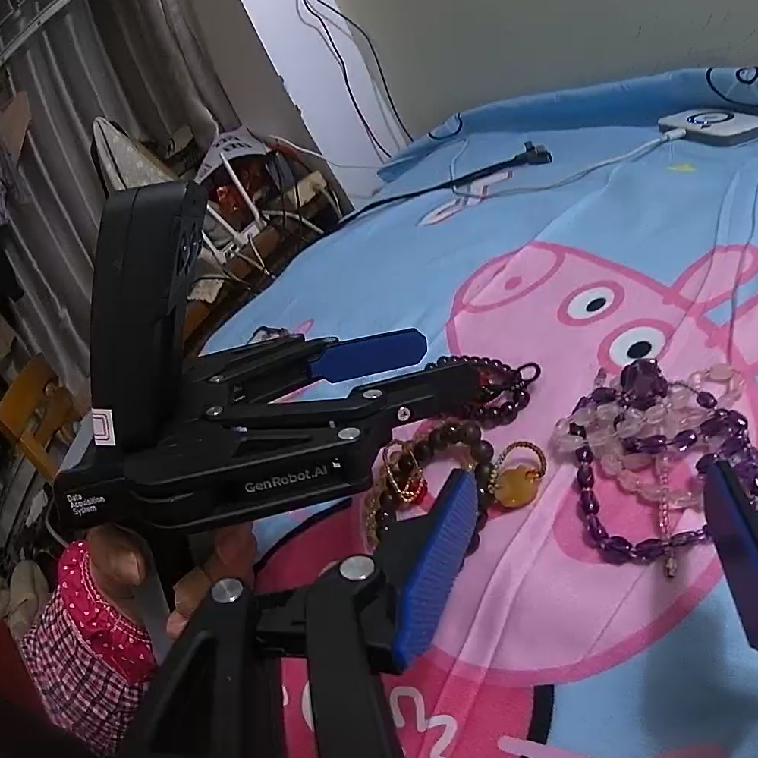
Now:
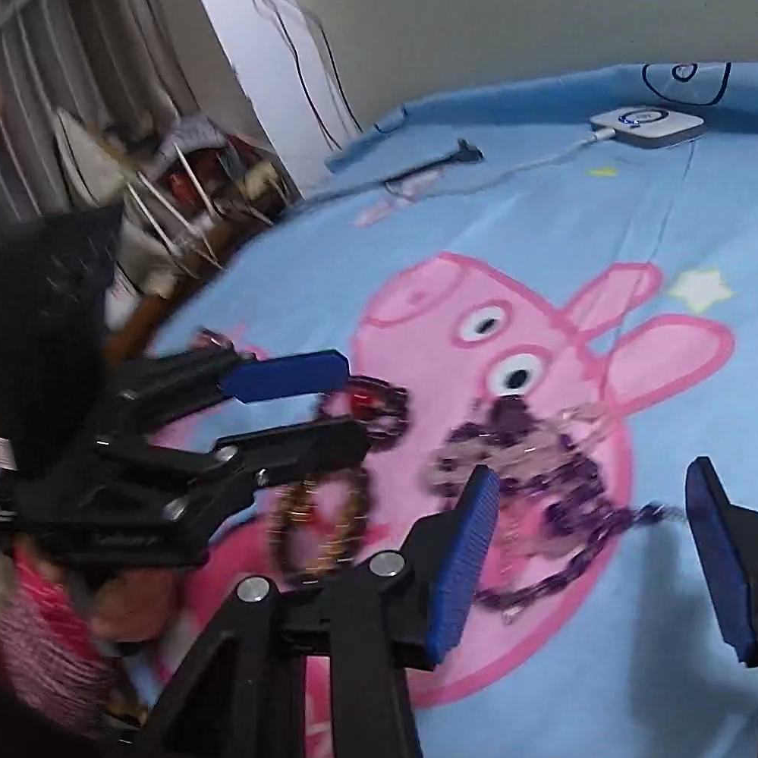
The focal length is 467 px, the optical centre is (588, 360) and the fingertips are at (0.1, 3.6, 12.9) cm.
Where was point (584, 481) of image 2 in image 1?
[732, 434]
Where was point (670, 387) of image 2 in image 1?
out of view
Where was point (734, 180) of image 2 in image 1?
out of view
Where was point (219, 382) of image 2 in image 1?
[308, 364]
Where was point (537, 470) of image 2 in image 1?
[681, 427]
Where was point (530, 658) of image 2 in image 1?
[687, 615]
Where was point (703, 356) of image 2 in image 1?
out of view
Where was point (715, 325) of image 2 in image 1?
out of view
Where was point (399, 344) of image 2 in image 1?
[501, 326]
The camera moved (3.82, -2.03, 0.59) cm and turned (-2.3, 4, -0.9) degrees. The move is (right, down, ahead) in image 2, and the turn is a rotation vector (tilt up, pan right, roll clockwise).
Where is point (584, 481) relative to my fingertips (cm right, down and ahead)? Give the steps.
In image 1: (732, 434)
Lens distortion: small
With the camera's turn undone = (732, 434) rotated by (2.3, -4, 0.9) degrees = (695, 416)
Shift in x = 695 − 584 = 111 px
Pixels from centre = 695 − 588 = 107 px
Depth = (focal length × move right − pixels from centre × move ahead) ÷ shift = (467 × 3.82 − 107 × 0.59) ÷ 111 = (1783.94 − 63.13) ÷ 111 = 1720.81 ÷ 111 = 15.5 cm
Right of the camera = (x − centre x) × depth ÷ focal length = (584 − 588) × 15.5 ÷ 467 = -0.1 cm
Down from the camera = (y − centre y) × depth ÷ focal length = (481 − 360) × 15.5 ÷ 467 = 4.0 cm
Offset = (right, down, depth) − fingertips = (-0.1, 4.0, 15.5) − (0.1, 3.6, 12.9) = (-0.2, 0.4, 2.6) cm
Would closing now pinch that exact spot? no
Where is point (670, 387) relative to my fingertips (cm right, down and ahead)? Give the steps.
In image 1: out of view, so can't triangulate
Depth ≈ 17.1 cm
Right of the camera = (x − centre x) × depth ÷ focal length = (670 − 588) × 17.1 ÷ 467 = 3.0 cm
Down from the camera = (y − centre y) × depth ÷ focal length = (387 − 360) × 17.1 ÷ 467 = 1.0 cm
Offset = (right, down, depth) − fingertips = (3.0, 1.0, 17.1) − (0.1, 3.6, 12.9) = (2.9, -2.6, 4.2) cm
Would closing now pinch that exact spot? no
